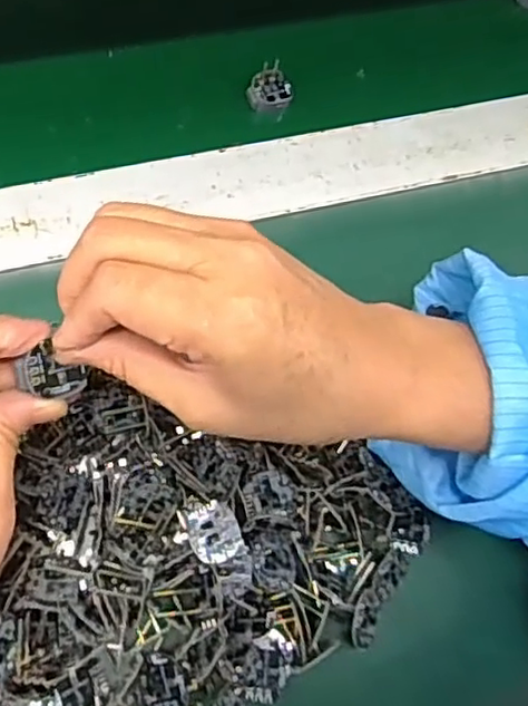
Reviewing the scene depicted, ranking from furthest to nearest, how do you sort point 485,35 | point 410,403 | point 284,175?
point 485,35, point 284,175, point 410,403

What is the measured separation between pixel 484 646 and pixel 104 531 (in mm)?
185

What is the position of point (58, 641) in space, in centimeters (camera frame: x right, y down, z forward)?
(-9.1, 12.2, 33.3)

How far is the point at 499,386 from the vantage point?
28.4cm

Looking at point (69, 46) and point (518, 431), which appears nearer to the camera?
point (518, 431)

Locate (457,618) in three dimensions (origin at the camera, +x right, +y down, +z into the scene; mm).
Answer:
(88, 119, 379)

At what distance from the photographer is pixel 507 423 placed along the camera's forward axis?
286 mm

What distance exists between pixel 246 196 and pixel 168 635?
0.738 ft

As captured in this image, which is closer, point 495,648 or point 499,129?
point 495,648

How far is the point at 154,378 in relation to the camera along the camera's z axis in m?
0.260

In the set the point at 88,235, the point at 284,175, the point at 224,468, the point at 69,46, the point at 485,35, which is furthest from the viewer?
the point at 69,46

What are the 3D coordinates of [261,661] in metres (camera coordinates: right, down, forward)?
(-0.004, 0.132, 0.353)

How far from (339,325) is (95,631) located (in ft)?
0.557

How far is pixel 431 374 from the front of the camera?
0.909ft

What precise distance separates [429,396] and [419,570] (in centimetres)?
13.4

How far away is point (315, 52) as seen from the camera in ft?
1.471

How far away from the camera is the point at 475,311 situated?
302mm

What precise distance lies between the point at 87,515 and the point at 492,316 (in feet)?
0.648

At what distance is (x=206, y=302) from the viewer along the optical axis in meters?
0.223

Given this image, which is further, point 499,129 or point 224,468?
point 499,129

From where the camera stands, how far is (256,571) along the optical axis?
344 millimetres

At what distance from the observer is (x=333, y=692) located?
0.364 metres

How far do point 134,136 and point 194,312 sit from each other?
0.231m
